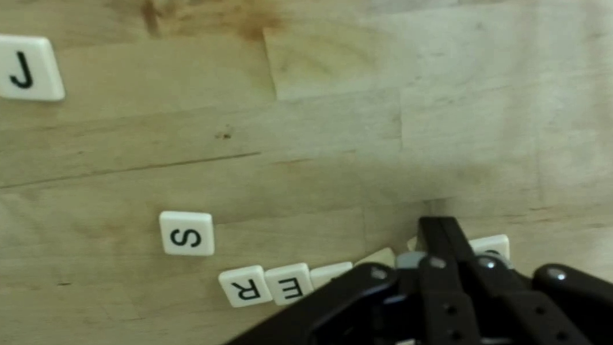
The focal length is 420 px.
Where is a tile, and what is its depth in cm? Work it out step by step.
Position in the image: (187, 237)
Edge pixels: (161, 233), (213, 233)
Size in pixels = 213 − 161 = 52 px
True size ≈ 2.0 cm
Depth = focal length × true size / size in pixels = 420 × 2.0 / 52 = 16.2 cm
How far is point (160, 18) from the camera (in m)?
0.127
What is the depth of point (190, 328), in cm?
19.7
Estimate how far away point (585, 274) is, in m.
0.121
